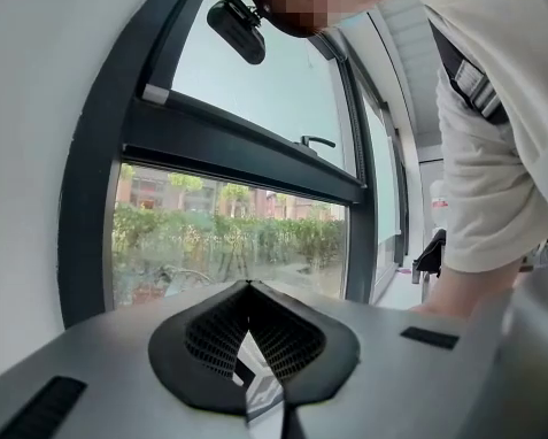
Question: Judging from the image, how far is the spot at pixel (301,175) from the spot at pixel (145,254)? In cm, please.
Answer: 37.8

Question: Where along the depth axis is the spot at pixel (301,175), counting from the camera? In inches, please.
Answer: 16.5

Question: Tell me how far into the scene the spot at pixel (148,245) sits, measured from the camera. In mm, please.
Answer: 262

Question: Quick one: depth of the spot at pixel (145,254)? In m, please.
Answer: 0.258

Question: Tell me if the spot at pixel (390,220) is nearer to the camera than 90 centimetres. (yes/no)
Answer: No.

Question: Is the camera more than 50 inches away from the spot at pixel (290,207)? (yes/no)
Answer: No.

